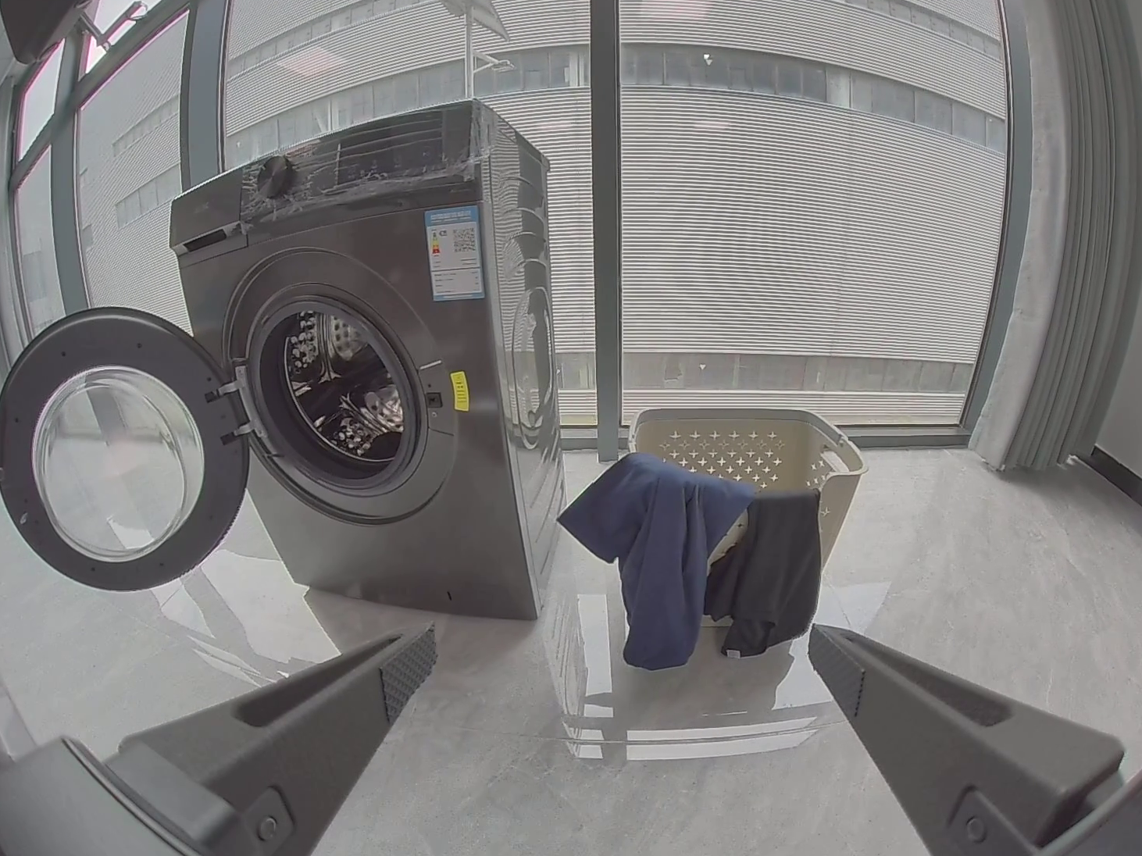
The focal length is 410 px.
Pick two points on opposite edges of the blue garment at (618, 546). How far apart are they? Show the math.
Real span ≈ 22.7 cm
Opposite edges: (563, 525), (705, 581)
Apparent span = √((705 - 563)² + (581 - 525)²) = 153 px
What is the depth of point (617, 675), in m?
0.630
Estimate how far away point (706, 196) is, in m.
1.091
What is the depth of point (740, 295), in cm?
121.5
